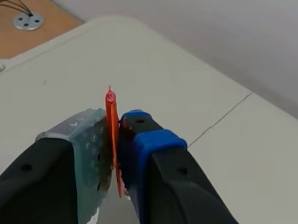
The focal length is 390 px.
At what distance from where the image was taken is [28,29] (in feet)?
3.099

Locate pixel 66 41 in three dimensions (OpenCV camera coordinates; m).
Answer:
(-0.123, -0.104, 0.577)

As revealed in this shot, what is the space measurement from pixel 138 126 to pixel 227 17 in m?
0.607

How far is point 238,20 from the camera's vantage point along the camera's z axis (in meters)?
0.666

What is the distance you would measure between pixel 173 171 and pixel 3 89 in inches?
17.98

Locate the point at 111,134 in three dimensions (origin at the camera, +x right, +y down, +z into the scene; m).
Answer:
(-0.012, 0.007, 0.126)

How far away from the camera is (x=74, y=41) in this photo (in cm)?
58.1

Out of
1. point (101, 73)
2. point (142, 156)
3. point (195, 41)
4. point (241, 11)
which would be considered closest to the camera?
point (142, 156)

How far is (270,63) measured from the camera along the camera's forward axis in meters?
0.665

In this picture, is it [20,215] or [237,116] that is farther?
[237,116]

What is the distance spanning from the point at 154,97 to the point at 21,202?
0.441 m

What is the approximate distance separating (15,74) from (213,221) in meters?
0.494

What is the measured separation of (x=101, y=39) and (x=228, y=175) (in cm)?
28.7

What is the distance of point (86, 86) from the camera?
1.707 feet

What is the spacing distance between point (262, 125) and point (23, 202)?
1.484 ft

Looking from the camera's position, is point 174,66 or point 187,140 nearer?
point 187,140

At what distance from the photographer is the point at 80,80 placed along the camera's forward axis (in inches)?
20.74

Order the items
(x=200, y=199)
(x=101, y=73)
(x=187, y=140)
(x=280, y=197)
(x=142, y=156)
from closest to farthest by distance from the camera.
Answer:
(x=200, y=199) → (x=142, y=156) → (x=280, y=197) → (x=187, y=140) → (x=101, y=73)

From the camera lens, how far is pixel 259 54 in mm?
672

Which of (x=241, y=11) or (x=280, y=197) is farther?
(x=241, y=11)

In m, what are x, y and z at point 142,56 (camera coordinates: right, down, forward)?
(-0.010, -0.081, 0.572)

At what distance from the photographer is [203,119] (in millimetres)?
498

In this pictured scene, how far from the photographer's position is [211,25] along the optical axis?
712mm
